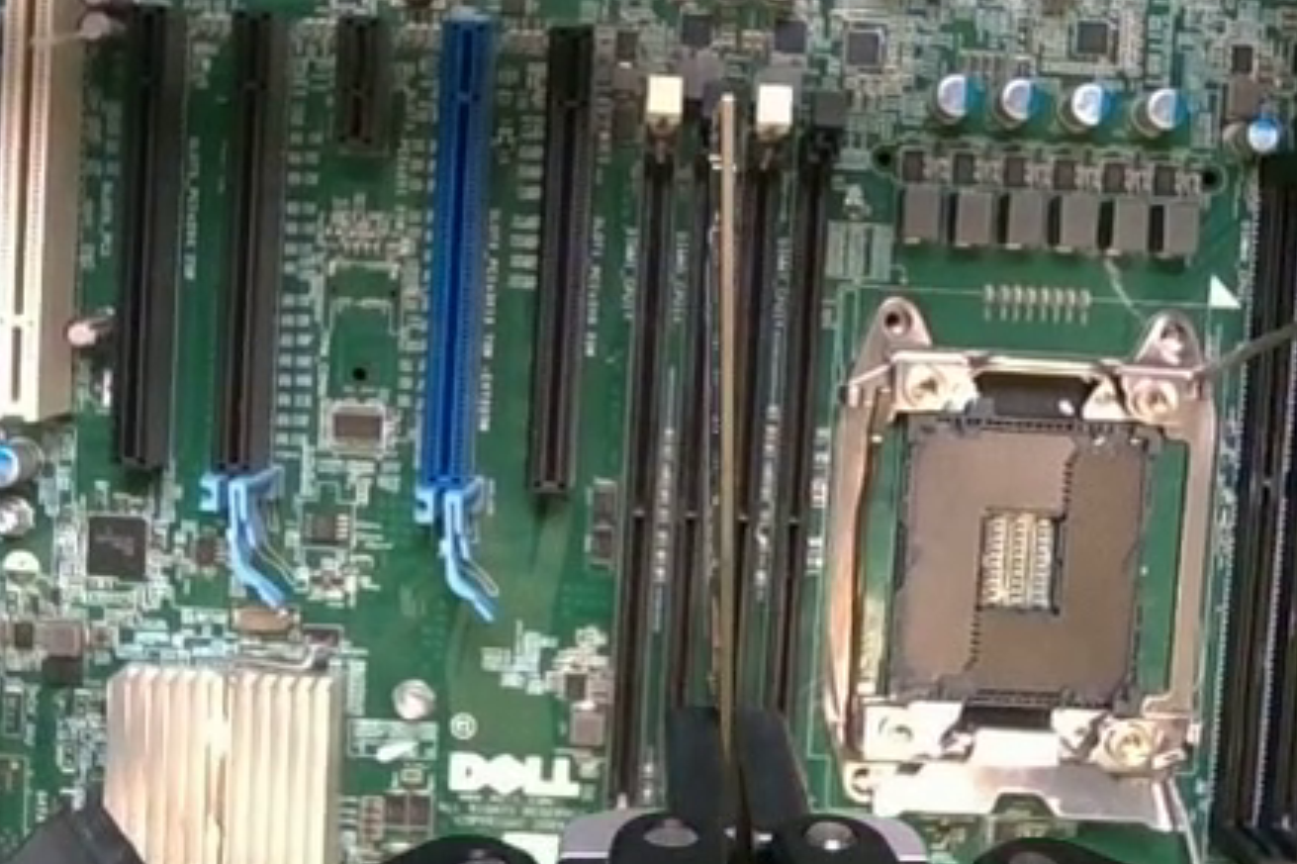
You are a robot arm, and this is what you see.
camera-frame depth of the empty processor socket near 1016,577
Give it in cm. 23.8
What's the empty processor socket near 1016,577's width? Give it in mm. 48
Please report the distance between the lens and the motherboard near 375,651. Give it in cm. 23.8
